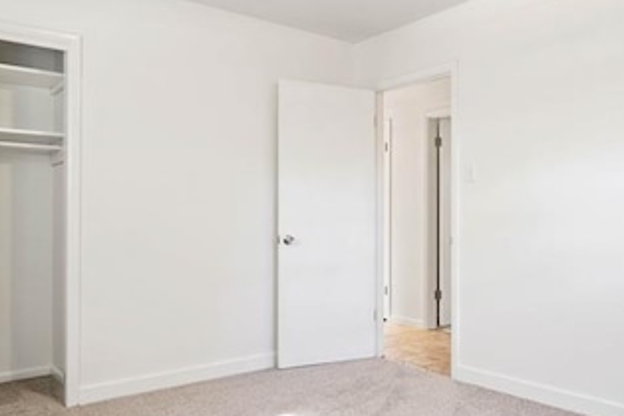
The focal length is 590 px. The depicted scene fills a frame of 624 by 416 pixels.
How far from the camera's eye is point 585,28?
3078 mm

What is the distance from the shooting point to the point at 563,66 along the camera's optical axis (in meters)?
3.18

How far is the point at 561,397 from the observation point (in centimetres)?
315

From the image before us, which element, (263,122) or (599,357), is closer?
(599,357)

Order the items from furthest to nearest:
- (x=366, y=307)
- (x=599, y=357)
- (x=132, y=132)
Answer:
1. (x=366, y=307)
2. (x=132, y=132)
3. (x=599, y=357)

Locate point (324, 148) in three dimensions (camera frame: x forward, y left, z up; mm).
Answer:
(4214, -100, 427)

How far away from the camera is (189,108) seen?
376cm

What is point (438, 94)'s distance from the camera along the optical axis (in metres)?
5.37

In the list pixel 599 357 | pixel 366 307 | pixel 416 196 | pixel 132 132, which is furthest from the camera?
pixel 416 196

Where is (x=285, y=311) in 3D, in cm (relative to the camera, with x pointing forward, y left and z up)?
(403, 18, -71)

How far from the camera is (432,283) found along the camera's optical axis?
5443mm

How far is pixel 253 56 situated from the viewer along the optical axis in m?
4.06

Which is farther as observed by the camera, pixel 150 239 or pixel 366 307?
pixel 366 307

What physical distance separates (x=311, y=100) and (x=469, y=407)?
2.28 meters

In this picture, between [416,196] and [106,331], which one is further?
[416,196]

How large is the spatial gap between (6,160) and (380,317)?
2.73m

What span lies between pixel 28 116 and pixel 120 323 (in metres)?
1.47

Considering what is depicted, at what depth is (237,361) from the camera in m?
3.91

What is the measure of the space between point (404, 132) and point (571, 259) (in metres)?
2.81

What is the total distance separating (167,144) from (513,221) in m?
2.15

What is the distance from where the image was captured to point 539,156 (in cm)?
329

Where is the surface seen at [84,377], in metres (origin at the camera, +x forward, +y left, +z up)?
(3.33, 1.27, -0.95)

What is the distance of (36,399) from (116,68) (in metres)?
1.95
